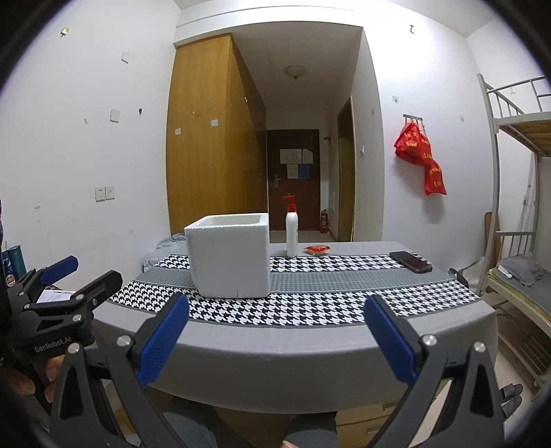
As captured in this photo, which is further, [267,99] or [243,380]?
[267,99]

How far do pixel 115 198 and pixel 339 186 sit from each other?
2.82 metres

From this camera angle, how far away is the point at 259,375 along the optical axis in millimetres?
287

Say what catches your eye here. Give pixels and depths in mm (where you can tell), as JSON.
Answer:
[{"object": "white foam box", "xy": [230, 255], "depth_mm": 421}, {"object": "white pump bottle", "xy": [291, 231], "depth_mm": 674}, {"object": "bunk bed", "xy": [496, 172]}, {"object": "dark phone", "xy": [411, 261], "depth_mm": 564}, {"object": "small red packet", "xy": [316, 248], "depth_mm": 703}]

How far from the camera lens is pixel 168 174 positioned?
1.69 m

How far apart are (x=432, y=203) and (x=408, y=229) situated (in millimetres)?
332

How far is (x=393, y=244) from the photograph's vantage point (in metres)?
0.78

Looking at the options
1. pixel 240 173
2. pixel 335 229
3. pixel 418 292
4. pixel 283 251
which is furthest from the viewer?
pixel 335 229

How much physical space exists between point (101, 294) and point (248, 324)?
0.28 m

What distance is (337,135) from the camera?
9.556ft

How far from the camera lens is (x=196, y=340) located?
1.002 feet

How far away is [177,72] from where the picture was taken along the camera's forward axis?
143.0 cm

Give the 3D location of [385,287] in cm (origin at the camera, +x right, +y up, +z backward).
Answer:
(26.9, -12.9, -45.6)

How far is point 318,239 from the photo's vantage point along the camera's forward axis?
359.4 centimetres

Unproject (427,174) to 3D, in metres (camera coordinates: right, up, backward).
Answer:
(1.232, 0.489, -1.347)

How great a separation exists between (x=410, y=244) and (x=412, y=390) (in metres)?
1.86

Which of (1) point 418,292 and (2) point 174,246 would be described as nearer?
(1) point 418,292

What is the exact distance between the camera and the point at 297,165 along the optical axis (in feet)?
13.17
